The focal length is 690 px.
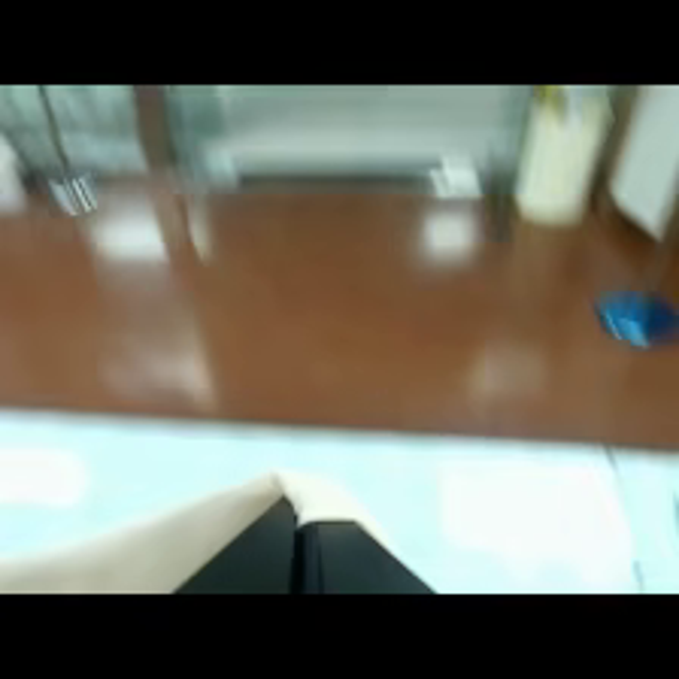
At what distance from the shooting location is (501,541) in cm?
79.0

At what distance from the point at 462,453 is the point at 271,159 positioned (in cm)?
191.2

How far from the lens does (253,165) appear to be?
2.56 metres

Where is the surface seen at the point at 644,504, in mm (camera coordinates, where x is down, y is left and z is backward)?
(150, -412, -821)

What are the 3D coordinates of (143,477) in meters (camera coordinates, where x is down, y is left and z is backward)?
(0.127, 0.191, -0.883)

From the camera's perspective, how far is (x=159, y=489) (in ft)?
2.85

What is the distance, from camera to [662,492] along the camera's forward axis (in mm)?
832

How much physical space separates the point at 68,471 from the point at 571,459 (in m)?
0.64

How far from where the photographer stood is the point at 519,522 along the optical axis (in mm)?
807

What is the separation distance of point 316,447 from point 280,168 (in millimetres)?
1871

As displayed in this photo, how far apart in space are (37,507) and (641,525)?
714 millimetres

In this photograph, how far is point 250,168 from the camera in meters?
2.57

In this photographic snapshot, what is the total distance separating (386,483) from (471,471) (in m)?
0.11

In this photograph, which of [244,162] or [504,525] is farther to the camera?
[244,162]

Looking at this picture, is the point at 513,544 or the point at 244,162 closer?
the point at 513,544

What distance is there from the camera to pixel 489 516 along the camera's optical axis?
815 mm

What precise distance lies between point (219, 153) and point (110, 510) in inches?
77.39

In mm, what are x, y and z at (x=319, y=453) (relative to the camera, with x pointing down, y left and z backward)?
(98, -33, -901)

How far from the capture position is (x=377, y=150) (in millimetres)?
2513

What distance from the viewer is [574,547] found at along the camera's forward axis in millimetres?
780

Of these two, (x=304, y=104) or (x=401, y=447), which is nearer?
(x=401, y=447)
